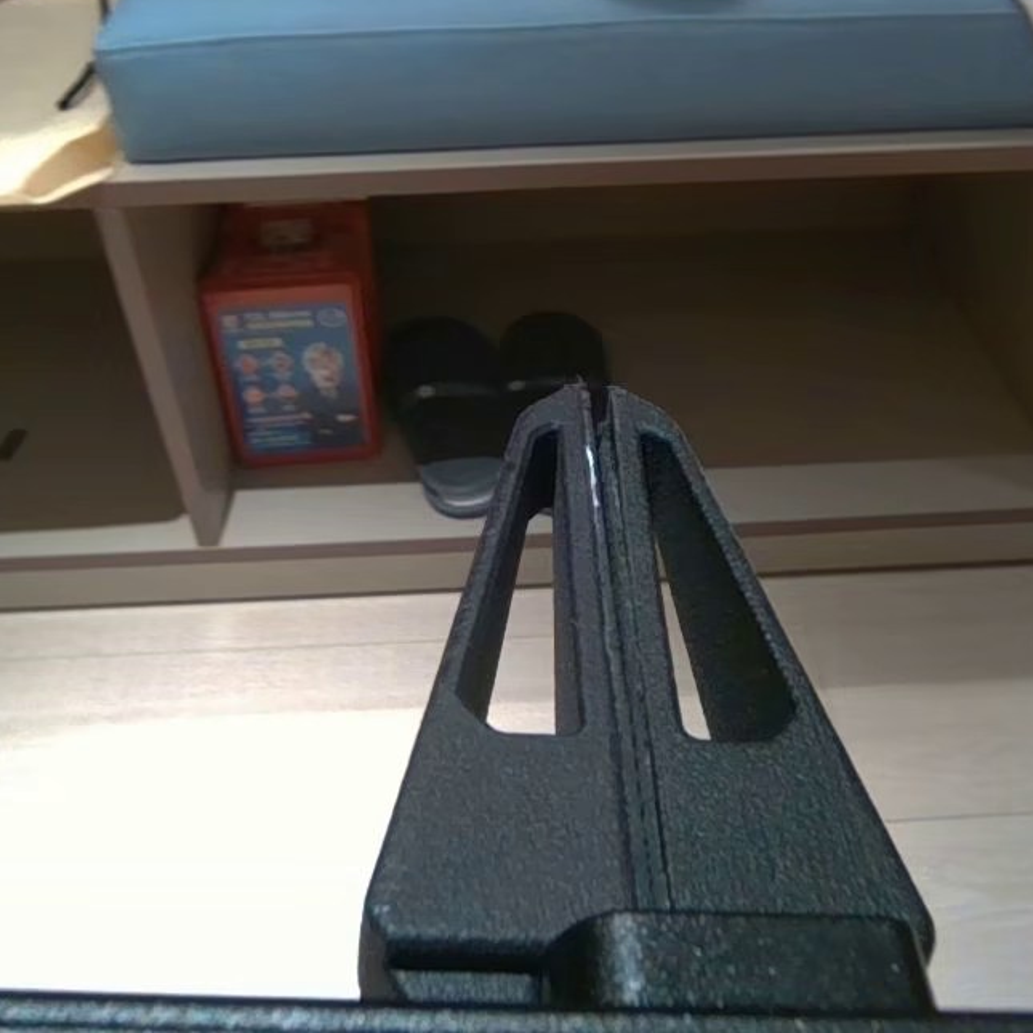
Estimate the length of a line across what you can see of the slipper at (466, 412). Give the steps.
Actual size ≈ 11.0 cm
Edges: (401, 430), (512, 400)
Size in pixels = √((512 - 401)² + (430 - 400)²) = 115 px
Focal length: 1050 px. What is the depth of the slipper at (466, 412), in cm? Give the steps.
Depth = focal length × actual size / size in pixels = 1050 × 11.0 / 115 = 100.4 cm
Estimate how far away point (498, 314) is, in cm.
116.4
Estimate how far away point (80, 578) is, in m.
0.94
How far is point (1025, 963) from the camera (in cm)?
71.5
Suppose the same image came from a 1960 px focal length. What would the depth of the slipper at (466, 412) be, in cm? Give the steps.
Depth = focal length × actual size / size in pixels = 1960 × 11.0 / 115 = 187.5 cm
